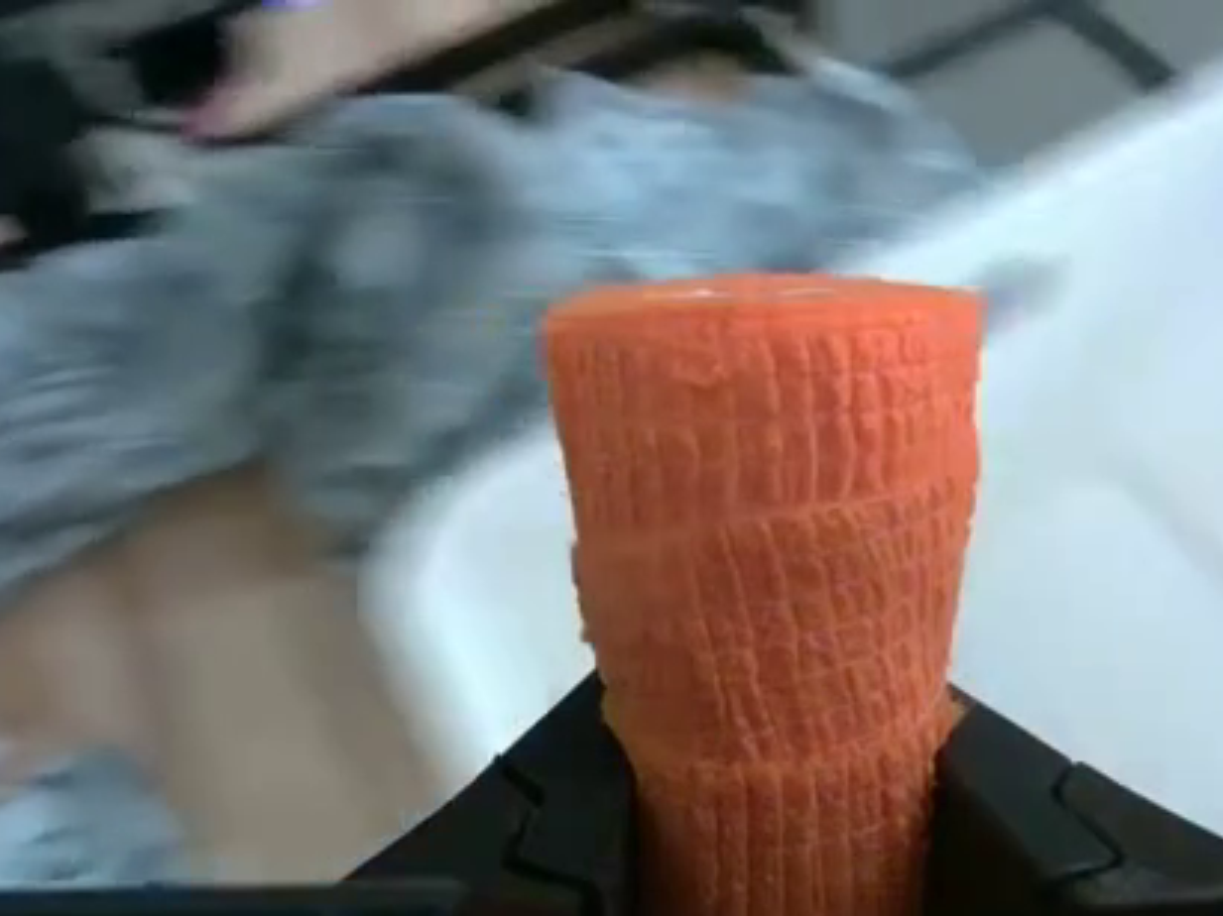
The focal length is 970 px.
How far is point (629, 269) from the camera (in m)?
0.349
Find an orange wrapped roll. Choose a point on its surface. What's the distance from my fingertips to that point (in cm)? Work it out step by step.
Where the fingertips would meet: pixel (780, 699), depth ≈ 10.9 cm
Orange wrapped roll: pixel (766, 566), depth ≈ 7.2 cm
Forward = object depth − fingertip depth = 7.2 − 10.9 = -3.7 cm
Right of the fingertips ≈ -0.5 cm
Down from the fingertips ≈ -1.6 cm
Distance = √(forward² + right² + down²) = √((-3.7)² + (-0.5)² + (-1.6)²) = 4.1 cm
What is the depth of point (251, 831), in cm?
39.0
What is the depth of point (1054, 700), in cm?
39.2
